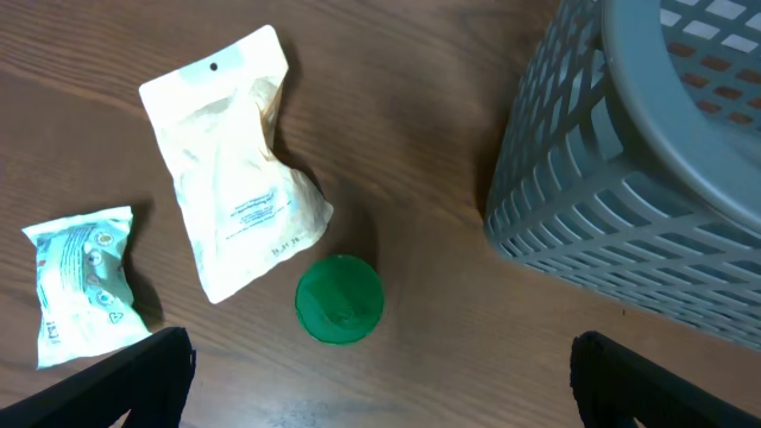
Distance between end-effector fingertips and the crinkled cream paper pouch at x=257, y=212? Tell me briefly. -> Around 265 millimetres to the crinkled cream paper pouch at x=257, y=212.
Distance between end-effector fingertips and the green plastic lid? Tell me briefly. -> Around 190 millimetres to the green plastic lid.
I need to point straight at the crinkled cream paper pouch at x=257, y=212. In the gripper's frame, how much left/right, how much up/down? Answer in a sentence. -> It's 108 millimetres left and 73 millimetres down in the gripper's frame.
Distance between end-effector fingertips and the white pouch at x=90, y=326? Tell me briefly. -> Around 305 millimetres to the white pouch at x=90, y=326.
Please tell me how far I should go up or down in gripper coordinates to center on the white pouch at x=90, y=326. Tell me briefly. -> You'd move 135 millimetres down.
